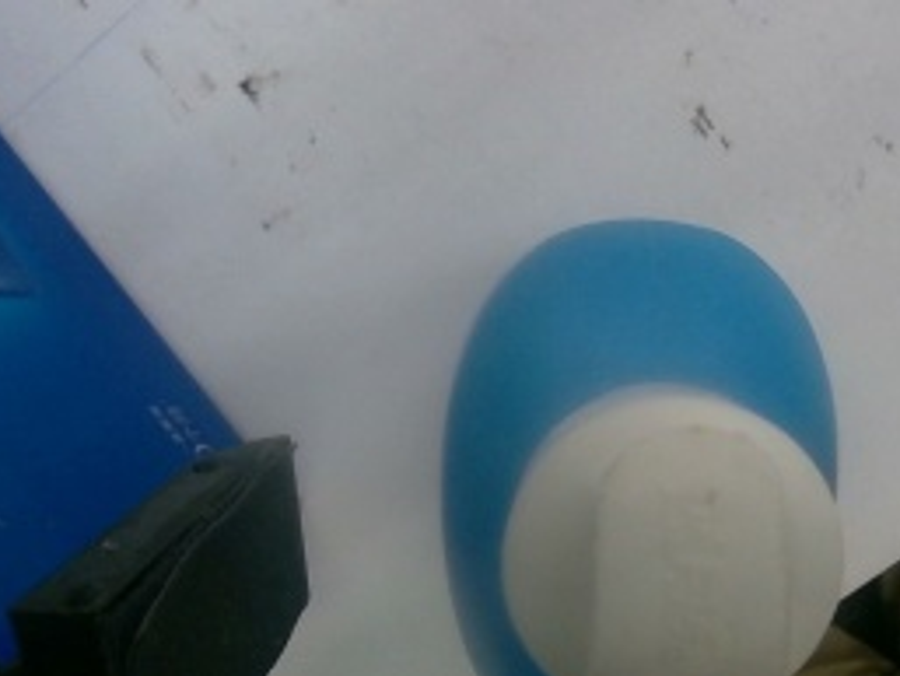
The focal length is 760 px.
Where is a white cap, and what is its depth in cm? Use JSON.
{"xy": [670, 555], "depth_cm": 6.5}
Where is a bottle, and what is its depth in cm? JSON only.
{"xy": [628, 316], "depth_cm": 8.7}
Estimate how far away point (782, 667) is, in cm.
7.1
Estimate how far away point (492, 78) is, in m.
0.241
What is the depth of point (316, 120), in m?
0.243
